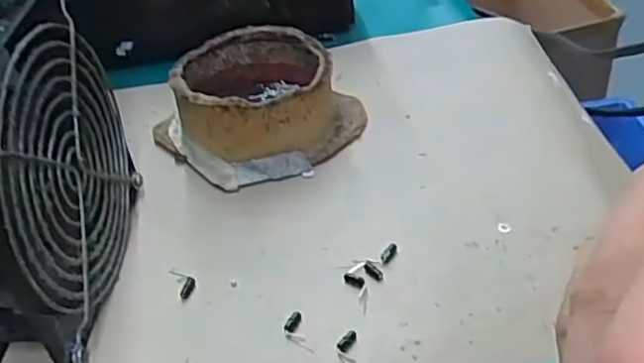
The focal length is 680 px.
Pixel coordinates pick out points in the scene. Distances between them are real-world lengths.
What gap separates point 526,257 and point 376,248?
0.064 m

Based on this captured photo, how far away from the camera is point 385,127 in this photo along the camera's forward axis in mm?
370

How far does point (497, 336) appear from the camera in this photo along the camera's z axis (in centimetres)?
26.4

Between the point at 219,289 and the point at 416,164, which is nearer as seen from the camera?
the point at 219,289

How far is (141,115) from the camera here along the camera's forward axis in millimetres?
403

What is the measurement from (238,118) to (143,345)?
4.53 inches

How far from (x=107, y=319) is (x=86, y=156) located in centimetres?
7.1

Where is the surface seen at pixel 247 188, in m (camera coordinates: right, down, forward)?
(-0.038, 0.004, 0.343)

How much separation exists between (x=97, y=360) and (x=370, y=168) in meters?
0.156

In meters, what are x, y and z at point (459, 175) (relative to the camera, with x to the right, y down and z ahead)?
(0.068, -0.003, 0.336)

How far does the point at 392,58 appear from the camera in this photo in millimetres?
420

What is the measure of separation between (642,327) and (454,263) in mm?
175

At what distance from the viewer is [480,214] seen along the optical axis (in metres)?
0.312

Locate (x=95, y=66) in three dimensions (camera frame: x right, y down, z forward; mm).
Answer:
(-99, -50, 298)

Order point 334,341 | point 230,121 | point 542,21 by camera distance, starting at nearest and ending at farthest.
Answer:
point 334,341, point 230,121, point 542,21

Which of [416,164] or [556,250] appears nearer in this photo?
[556,250]

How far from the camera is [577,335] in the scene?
0.148 meters

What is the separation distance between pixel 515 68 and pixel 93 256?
26.5 centimetres

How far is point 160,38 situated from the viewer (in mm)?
439

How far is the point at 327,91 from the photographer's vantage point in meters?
0.351

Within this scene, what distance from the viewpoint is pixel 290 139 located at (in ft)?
1.132

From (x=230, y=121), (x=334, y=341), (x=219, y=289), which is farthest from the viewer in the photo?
(x=230, y=121)

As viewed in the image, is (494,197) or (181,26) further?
(181,26)
